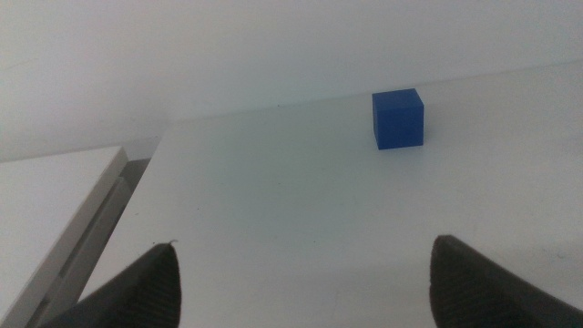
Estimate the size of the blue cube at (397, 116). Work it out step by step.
Real size ≈ 6.5 cm
Edges: (395, 91), (401, 147)
Size in the image = √((401 - 395)² + (147 - 91)²) = 56 px
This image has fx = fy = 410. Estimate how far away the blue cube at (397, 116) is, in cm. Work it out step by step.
Depth = focal length · real size / size in the image = 410 · 6.5 / 56 = 47.6 cm
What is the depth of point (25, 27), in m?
0.564
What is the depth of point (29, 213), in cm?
47.7
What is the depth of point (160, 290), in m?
0.104
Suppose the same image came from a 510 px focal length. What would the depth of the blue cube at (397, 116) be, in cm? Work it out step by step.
Depth = focal length · real size / size in the image = 510 · 6.5 / 56 = 59.2 cm
